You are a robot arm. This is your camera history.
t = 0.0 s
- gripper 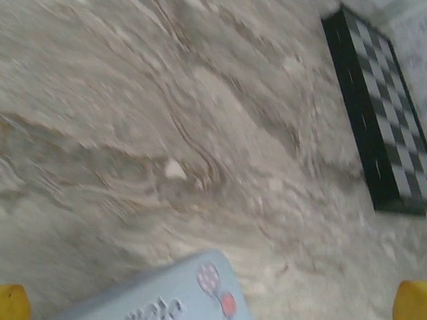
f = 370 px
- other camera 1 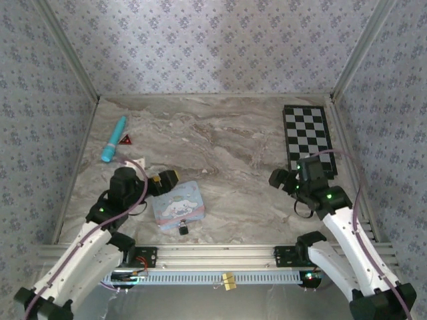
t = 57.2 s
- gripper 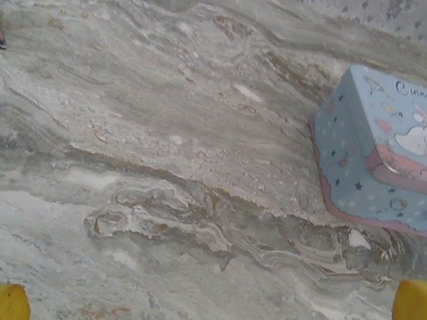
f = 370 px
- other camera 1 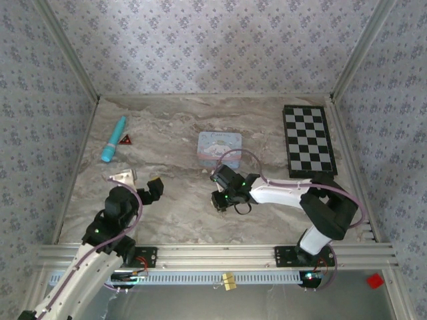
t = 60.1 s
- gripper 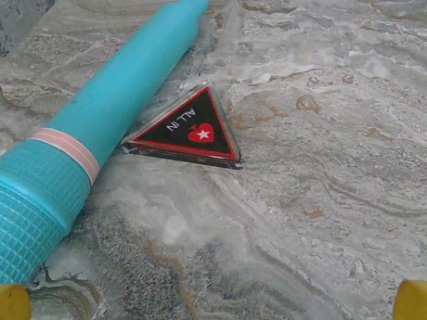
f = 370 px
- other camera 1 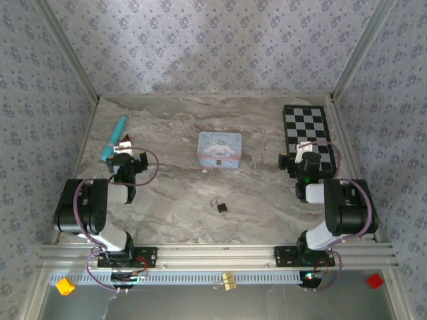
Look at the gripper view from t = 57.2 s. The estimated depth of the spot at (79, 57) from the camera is 32.9 cm.
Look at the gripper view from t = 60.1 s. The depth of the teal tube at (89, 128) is 17.6 cm.
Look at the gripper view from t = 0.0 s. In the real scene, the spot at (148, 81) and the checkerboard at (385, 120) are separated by 40.0 cm, point to point.
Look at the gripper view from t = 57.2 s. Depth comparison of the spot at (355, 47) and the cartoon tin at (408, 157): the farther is the spot at (355, 47).
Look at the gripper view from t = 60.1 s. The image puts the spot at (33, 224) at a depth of 14.4 cm.
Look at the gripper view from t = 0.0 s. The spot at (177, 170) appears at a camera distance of 31.5 cm.
